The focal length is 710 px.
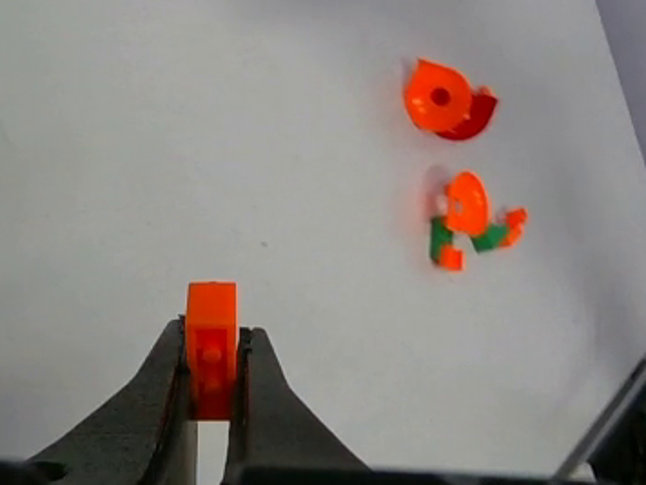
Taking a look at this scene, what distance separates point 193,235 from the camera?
380 millimetres

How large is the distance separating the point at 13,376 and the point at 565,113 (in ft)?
1.974

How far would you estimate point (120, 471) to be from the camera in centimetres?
7.2

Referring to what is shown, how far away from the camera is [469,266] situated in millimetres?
567

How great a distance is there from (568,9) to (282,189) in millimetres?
493

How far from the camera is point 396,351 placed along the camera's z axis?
0.487 metres

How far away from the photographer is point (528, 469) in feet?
1.914

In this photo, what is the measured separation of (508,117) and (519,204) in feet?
0.258

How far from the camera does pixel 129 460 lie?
0.076 metres

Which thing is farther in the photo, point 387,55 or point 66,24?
point 387,55

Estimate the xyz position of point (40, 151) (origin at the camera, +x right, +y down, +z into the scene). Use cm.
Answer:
(-13.3, -4.3, 32.3)

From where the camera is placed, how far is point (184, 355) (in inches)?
4.74

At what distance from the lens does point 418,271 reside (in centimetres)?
51.8

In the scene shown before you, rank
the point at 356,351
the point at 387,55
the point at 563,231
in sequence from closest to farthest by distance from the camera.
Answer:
1. the point at 356,351
2. the point at 387,55
3. the point at 563,231

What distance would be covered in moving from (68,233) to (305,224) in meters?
0.160

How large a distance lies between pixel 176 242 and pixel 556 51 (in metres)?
0.518

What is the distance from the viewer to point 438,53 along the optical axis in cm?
58.3

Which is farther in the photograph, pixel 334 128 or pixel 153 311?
pixel 334 128

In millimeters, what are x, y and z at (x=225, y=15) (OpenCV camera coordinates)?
(-59, -136, 423)

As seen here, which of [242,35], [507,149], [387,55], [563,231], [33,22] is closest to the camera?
[33,22]

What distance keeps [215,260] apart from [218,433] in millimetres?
305

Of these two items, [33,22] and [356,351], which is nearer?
[33,22]

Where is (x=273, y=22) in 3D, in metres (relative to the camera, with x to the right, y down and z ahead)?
(-0.032, -0.139, 0.451)
